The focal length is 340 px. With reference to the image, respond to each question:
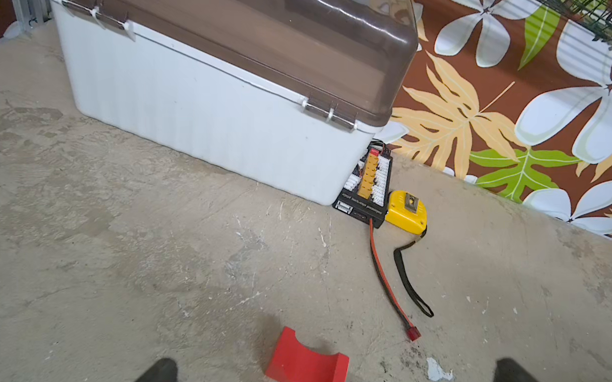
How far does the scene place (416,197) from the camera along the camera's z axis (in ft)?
1.647

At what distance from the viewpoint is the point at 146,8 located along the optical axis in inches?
11.95

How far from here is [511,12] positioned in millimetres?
434

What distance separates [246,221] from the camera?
37.8 cm

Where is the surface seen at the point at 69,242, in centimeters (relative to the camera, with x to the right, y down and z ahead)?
(-20.0, 4.1, 30.8)

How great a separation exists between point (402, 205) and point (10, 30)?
1.965ft

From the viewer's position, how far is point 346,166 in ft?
1.211

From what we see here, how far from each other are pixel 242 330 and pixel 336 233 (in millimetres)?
155

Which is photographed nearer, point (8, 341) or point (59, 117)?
point (8, 341)

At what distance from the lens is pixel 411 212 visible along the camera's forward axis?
1.433 feet

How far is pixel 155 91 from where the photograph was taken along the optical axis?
1.154 ft

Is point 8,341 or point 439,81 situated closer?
point 8,341

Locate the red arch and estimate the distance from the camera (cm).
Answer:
(307, 368), 28.4 cm

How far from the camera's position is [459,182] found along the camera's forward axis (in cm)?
56.7

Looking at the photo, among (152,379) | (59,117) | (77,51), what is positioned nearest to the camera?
(152,379)

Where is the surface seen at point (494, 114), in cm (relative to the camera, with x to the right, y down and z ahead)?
(31.4, -11.7, 52.7)

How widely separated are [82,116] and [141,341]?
258 mm
